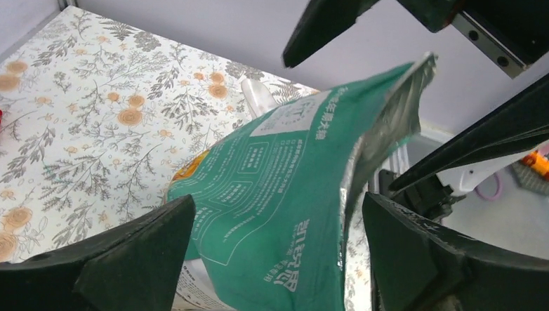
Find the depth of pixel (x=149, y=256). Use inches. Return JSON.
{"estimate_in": 3.9}

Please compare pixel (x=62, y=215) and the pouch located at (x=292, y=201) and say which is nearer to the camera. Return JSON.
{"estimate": "pouch located at (x=292, y=201)"}

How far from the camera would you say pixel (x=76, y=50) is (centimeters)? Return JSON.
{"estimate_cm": 59.9}

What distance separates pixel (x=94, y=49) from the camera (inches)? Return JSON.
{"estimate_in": 24.1}

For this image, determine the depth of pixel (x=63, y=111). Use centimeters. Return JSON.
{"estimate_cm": 51.5}

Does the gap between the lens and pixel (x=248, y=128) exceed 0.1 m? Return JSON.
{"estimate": true}

